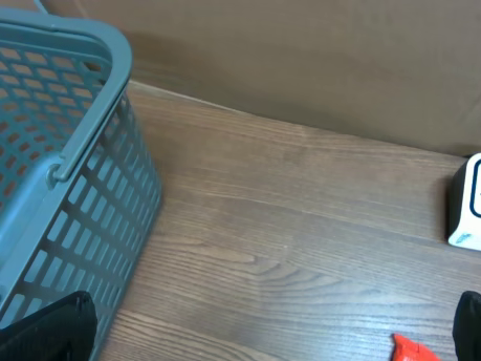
**Question:** What's the left-right separation from the fingertips to the teal basket located at x=48, y=184 in centimetres? Answer in a sentence.
**Answer:** The left/right displacement of the teal basket located at x=48, y=184 relative to the tool tip is 18.3 cm left.

**Question:** What forward advance puts the fingertips level with the teal basket located at x=48, y=184 in centimetres? Answer in a sentence.
**Answer:** The axial distance from the jaws to the teal basket located at x=48, y=184 is 18.2 cm.

